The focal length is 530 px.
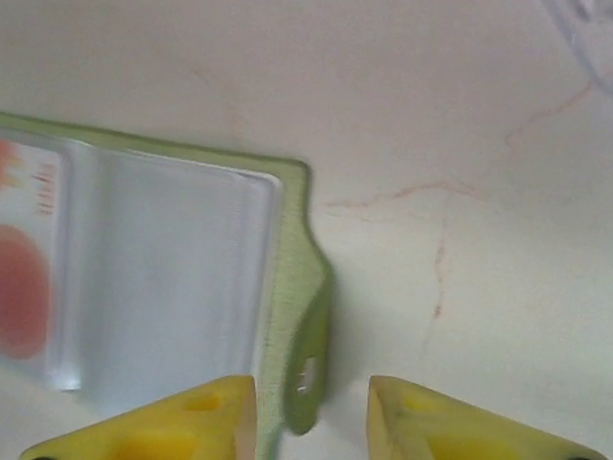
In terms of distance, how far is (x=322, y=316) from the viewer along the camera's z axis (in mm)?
165

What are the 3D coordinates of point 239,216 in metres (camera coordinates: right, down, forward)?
(-0.022, -0.004, 0.173)

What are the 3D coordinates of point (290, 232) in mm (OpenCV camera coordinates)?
(-5, 1, 166)

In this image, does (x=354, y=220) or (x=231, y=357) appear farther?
(x=231, y=357)

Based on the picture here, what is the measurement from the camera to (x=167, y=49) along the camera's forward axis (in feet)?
0.583

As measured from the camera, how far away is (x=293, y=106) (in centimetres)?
16.1

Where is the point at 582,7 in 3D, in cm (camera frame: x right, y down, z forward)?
(6.6, -5.3, 12.5)

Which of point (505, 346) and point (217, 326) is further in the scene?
point (217, 326)

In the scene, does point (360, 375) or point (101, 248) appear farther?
point (101, 248)

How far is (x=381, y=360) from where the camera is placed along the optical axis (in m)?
0.160

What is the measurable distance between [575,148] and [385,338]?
7.3cm

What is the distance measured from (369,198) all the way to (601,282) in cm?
6.3

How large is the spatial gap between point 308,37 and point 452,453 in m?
0.122

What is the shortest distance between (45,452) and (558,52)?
0.439 feet

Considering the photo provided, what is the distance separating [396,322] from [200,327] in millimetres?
70

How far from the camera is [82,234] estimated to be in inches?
7.67

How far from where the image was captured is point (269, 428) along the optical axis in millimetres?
180

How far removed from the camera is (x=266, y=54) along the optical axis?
16.2 centimetres

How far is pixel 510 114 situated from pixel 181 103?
0.105 m

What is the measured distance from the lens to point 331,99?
0.510 feet

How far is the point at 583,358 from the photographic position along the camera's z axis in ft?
0.447
